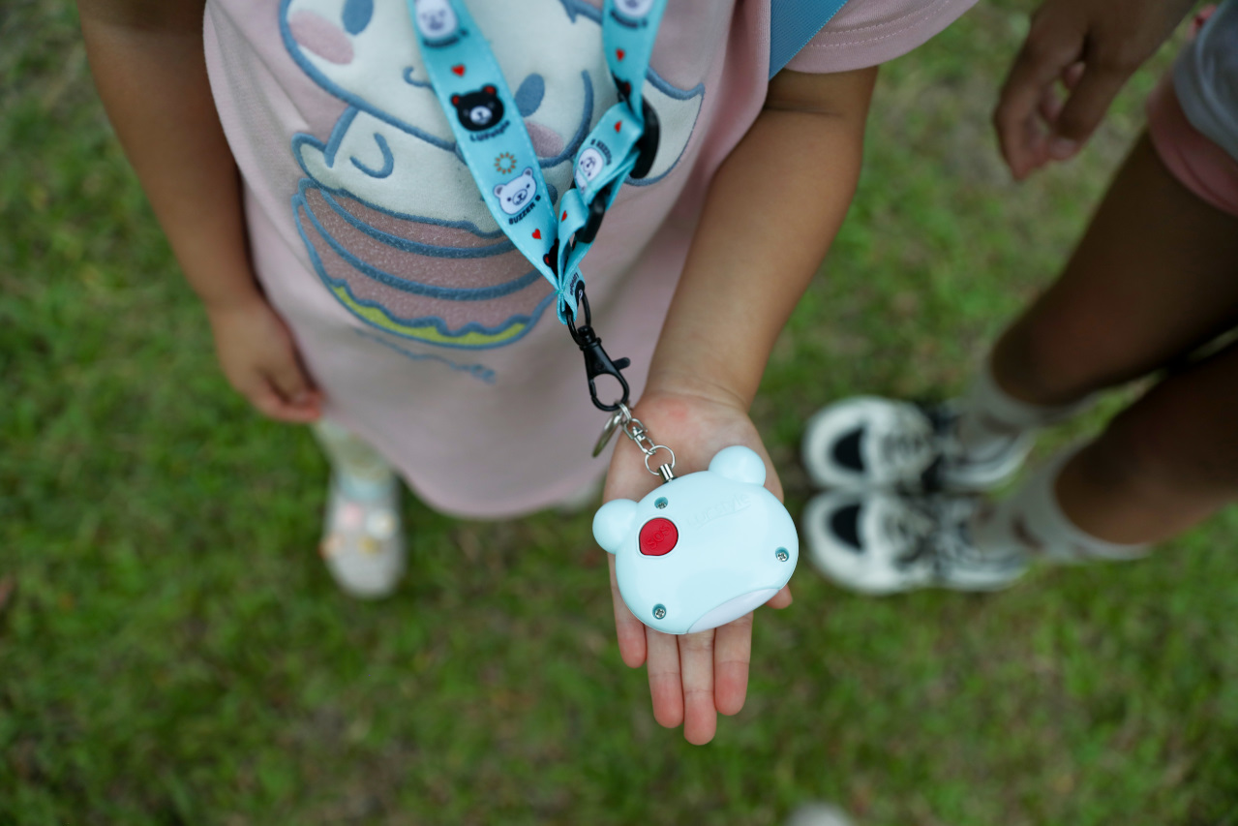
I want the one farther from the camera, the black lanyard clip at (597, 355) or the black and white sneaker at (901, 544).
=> the black and white sneaker
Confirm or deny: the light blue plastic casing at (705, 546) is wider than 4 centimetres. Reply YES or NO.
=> YES
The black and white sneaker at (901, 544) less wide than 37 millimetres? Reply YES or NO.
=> NO
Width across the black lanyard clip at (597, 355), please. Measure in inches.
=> 0.6 inches
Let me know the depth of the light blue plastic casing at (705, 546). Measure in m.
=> 0.353 metres
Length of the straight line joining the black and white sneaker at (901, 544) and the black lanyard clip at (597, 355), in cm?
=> 39.7 centimetres
